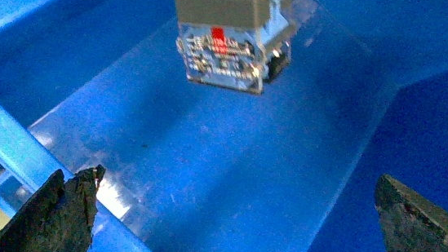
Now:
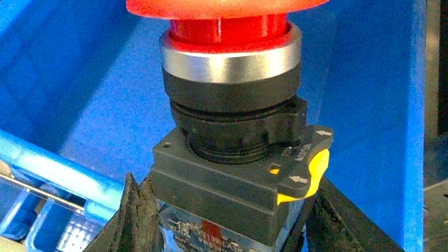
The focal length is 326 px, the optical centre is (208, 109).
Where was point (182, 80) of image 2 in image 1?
moved
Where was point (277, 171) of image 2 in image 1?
moved
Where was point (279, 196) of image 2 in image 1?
moved
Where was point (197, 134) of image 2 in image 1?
on the gripper
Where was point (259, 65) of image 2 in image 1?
out of view
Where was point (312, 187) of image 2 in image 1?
on the gripper
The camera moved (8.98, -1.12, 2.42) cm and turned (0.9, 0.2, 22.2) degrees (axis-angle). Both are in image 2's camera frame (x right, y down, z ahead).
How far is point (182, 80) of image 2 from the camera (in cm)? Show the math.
Same point in image 1: it moved, so can't triangulate
Depth by eye ≈ 6.8 cm
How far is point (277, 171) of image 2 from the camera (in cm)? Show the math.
Same point in image 1: it moved, so can't triangulate
Depth by eye ≈ 7.1 cm
